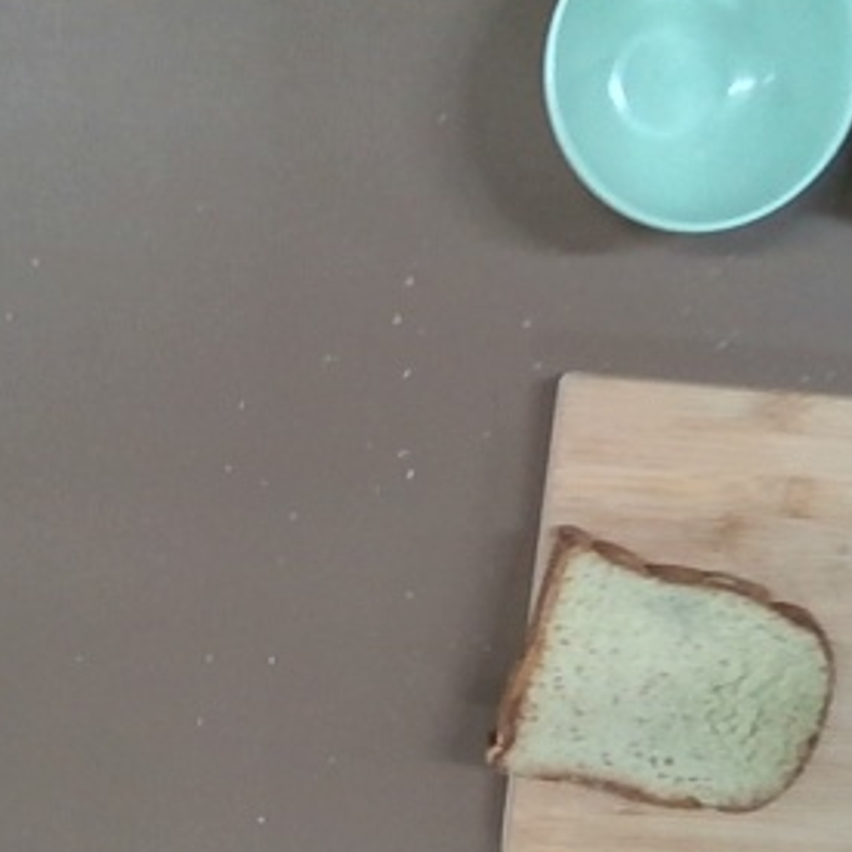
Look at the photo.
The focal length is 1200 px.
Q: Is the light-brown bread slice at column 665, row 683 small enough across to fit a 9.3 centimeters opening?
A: No.
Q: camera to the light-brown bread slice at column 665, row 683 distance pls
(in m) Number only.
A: 0.533
